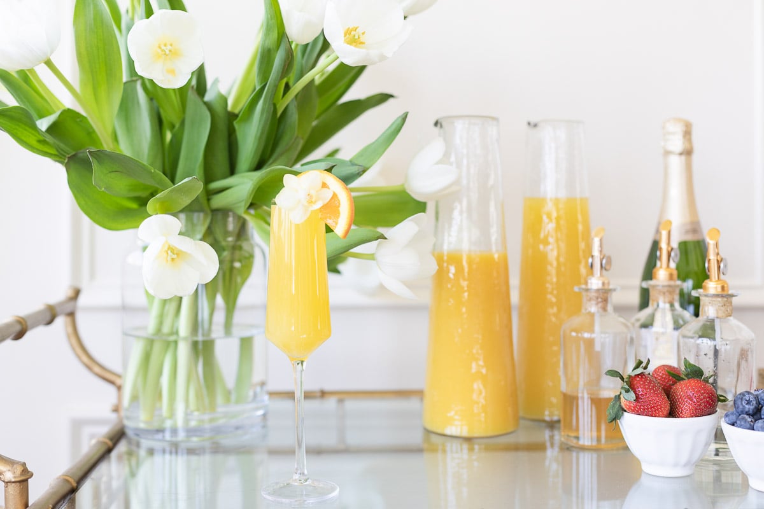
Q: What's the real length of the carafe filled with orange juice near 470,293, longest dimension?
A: Roughly 31.6 cm at its longest.
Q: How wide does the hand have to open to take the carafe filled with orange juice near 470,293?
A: About 7.3 cm.
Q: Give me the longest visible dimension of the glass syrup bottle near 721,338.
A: close to 20.6 cm
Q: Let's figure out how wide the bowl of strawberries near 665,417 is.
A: Somewhere near 9.3 cm.
